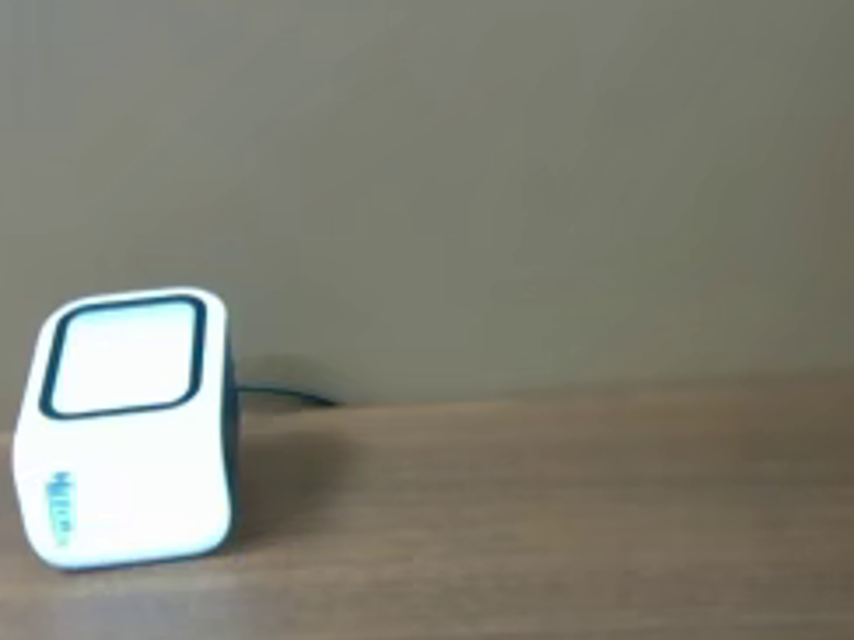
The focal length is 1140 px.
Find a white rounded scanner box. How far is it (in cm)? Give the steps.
Location: (124, 438)
Endpoints: (14, 439), (237, 417)
Size in the image = √((237 − 14)² + (439 − 417)²) = 224 px
Real size ≈ 9.5 cm
Depth = focal length × real size / size in the image = 1140 × 9.5 / 224 = 48.3 cm
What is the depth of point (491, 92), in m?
0.574
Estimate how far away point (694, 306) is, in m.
0.625
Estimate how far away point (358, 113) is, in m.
0.577
